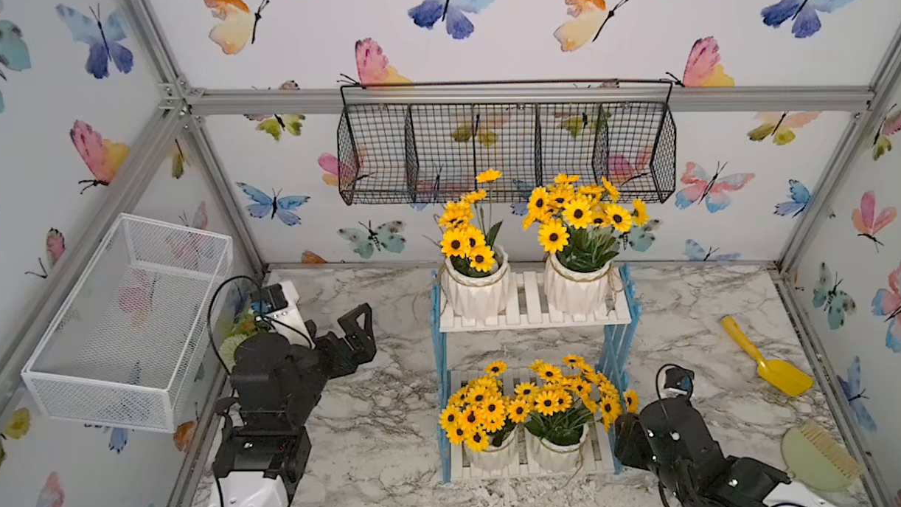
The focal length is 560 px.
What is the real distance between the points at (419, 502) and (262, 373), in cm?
42.9
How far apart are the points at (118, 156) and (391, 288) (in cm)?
53.1
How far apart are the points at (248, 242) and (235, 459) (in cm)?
74.7
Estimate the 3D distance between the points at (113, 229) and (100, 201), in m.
0.07
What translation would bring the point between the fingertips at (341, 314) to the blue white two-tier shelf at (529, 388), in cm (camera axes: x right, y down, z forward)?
26.8, 11.0, 4.0
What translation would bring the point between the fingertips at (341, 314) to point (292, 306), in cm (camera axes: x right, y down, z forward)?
-3.0, -0.8, -10.6
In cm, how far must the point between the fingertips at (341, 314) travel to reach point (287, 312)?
11.2
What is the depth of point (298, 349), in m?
0.60
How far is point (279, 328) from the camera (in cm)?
65.6
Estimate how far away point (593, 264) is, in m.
0.75
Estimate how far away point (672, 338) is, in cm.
110.8
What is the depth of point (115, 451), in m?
0.83
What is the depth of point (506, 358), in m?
1.08
